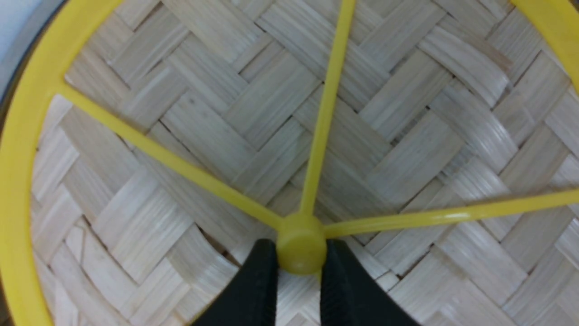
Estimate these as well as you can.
camera range to the yellow hub at (301, 242) (mm)	103
point (57, 94) range from camera (mm)	125
point (551, 64) depth value (mm)	113
